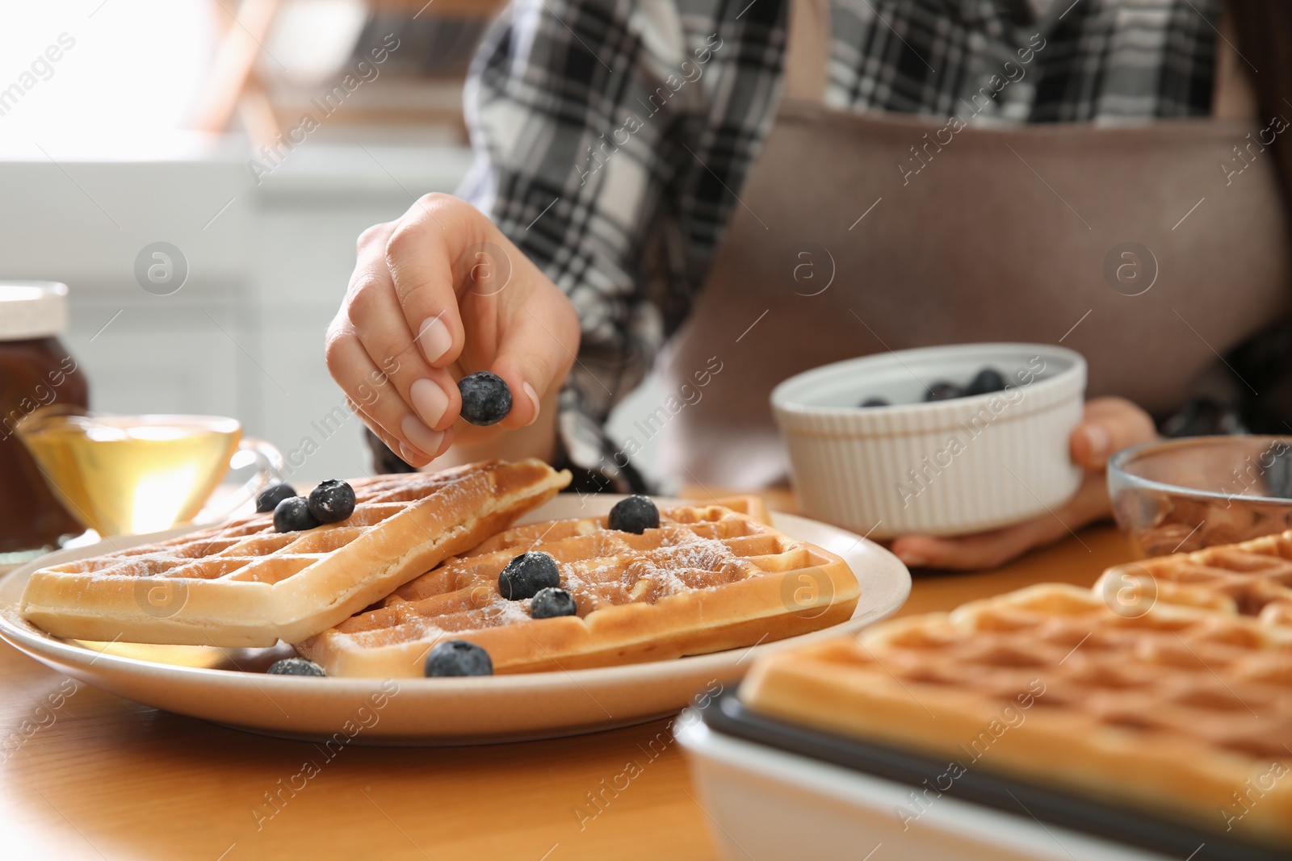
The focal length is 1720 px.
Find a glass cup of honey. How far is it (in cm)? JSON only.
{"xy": [141, 465], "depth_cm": 60.9}
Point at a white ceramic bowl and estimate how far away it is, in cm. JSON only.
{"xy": [934, 439], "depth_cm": 58.7}
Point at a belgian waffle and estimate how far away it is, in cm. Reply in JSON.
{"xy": [610, 594], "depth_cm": 47.8}
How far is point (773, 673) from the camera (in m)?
0.353
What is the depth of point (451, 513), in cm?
51.7
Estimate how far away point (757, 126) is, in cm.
76.7
